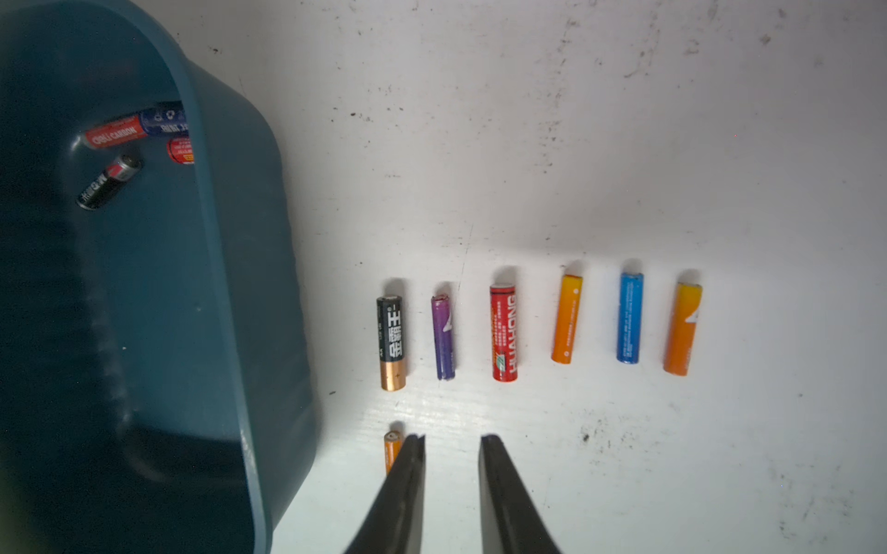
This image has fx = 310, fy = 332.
Hey, is the hand aimed at the dark blue battery at pixel (x=633, y=280) to within about 0.05 m?
1: No 2: Yes
1
Tell me the along-axis distance from the gripper's tips to the red battery at pixel (x=503, y=301).
1: 0.071 m 2: 0.036 m
1
I want to know the distance between the gripper fingertips and the slim orange battery at pixel (x=392, y=437).
1: 0.206 m 2: 0.047 m 3: 0.098 m
3
How far must the end effector travel sideways and vertically to aim directly at the red battery at pixel (x=503, y=301)?
1: left: 0.029 m, up: 0.008 m 2: right: 0.029 m, up: 0.008 m
2
Can you tell how far the dark blue battery at pixel (x=633, y=280) is from the camera?
1: 0.246 m 2: 0.401 m 3: 0.093 m 4: 0.151 m
4
